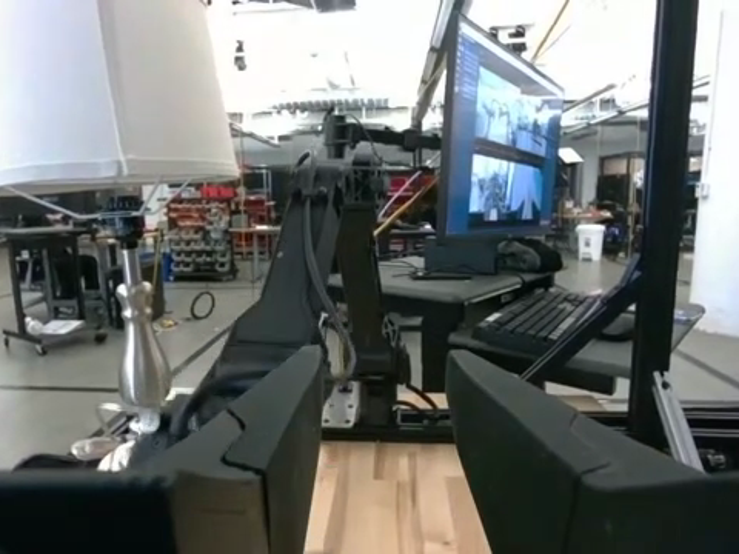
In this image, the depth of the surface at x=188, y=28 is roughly 49.1 cm.
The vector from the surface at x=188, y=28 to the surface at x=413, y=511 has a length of 55.8 cm.
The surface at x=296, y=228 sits 41.1 cm from the camera.
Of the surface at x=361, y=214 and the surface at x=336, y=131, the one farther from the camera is the surface at x=336, y=131.
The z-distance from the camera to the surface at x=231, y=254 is 581.7 cm.
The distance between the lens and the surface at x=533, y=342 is 87.3 cm.
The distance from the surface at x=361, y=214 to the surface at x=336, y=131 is 76.1 cm.
